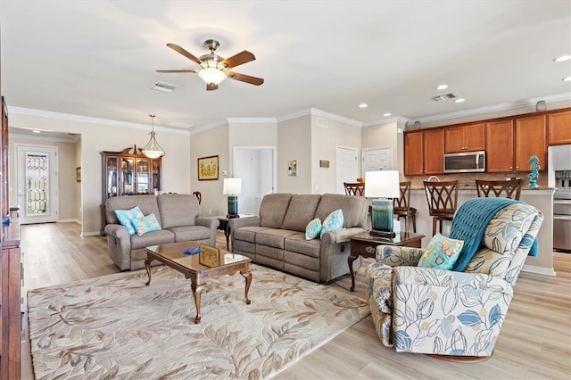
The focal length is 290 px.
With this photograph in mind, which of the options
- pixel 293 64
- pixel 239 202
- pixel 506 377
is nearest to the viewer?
pixel 506 377

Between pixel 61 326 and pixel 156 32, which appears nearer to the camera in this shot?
pixel 61 326

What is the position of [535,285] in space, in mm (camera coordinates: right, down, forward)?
(2856, 1084, 3361)

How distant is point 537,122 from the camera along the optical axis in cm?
523

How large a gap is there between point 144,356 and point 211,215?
18.0ft

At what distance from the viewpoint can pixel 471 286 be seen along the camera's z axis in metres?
1.84

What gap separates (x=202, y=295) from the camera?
3.01 m

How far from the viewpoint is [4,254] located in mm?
1488

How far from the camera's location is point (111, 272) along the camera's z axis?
3832 mm

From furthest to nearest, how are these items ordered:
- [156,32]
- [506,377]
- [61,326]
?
[156,32] → [61,326] → [506,377]

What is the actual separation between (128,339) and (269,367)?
1.12 meters

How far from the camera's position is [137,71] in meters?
3.96

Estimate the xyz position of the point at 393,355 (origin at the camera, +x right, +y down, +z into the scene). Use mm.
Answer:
(735, 1121, 1996)

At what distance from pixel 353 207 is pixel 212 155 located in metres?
4.57

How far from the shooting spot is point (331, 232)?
10.8 ft

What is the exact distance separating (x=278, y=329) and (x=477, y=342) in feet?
4.50

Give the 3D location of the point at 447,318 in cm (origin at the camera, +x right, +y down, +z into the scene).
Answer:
(104, 82, 188)

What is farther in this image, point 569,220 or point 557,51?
point 569,220

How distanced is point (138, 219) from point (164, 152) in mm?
4012

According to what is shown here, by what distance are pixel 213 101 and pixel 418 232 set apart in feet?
13.7

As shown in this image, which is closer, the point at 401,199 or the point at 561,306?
the point at 561,306

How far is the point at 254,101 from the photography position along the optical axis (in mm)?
5355

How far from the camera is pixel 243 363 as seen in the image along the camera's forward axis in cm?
191
